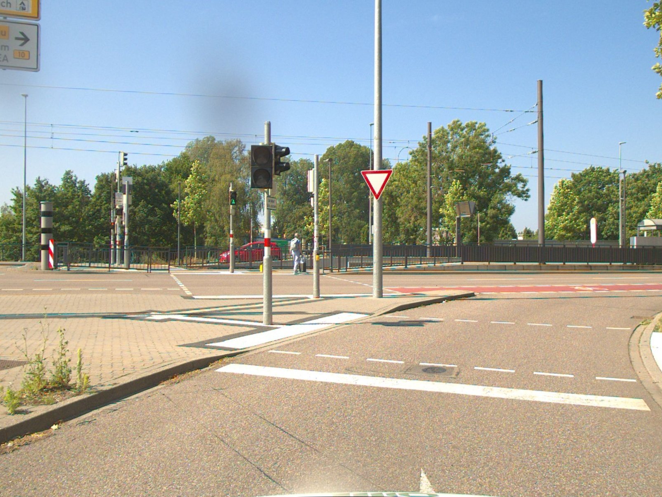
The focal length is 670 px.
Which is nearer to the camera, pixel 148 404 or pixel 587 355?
pixel 148 404

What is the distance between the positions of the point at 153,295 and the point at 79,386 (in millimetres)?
10323

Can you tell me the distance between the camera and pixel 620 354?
9394mm

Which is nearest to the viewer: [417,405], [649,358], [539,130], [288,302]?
[417,405]

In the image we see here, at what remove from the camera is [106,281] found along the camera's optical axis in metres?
21.6

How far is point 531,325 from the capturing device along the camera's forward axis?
12414 mm

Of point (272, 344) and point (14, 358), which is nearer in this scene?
point (14, 358)

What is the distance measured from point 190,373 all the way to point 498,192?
7408cm

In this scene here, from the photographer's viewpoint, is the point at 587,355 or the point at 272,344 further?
the point at 272,344

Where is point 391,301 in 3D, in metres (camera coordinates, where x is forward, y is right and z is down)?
(16.17, 1.46, 1.22)

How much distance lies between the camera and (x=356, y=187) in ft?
56.3

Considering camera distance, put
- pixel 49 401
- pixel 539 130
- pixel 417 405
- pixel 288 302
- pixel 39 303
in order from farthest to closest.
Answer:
1. pixel 539 130
2. pixel 288 302
3. pixel 39 303
4. pixel 417 405
5. pixel 49 401

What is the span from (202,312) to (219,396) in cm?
753

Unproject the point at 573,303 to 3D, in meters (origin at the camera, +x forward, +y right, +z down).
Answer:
(16.45, 6.02, 1.30)

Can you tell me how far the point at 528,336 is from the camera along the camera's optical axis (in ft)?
35.8

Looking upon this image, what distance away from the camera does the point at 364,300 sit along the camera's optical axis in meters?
16.1

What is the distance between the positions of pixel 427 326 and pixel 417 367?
3.81 m

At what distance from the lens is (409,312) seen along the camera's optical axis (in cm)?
1430

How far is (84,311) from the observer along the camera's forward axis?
13917 millimetres

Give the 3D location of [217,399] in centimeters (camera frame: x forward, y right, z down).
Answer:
(631, -106, 135)

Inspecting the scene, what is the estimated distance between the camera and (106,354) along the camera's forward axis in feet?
27.0

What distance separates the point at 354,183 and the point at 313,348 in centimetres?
823

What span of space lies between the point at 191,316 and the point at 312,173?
18.9ft
